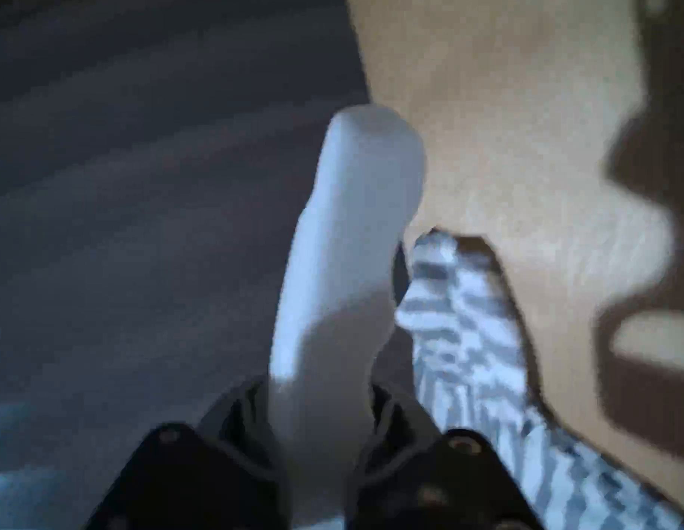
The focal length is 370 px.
> The fur roller at pixel (342, 289) is less than 20 cm from camera, true? True or false?
True.
> For this image, determine the depth of the spot at pixel (38, 472). Reply in plain English.
The camera is 90.0 cm from the spot at pixel (38, 472).
> Is the spot at pixel (112, 16) less than 30 cm away from where the picture was taken? True or false?
False.
> How much more remote from the camera is the spot at pixel (163, 164) than the spot at pixel (624, 340)? Reply in plain English.
My estimate is 64.9 cm.
> For this image, determine the depth of the spot at pixel (112, 80). Reply in plain English.
Approximately 73.1 cm.
> How far into the scene is the spot at pixel (580, 434), counting from the camera? Reply in plain English.
Close to 20.3 cm.
> How far does the camera sit from the spot at pixel (501, 346)? Reply in plain English.
Around 23.7 cm.
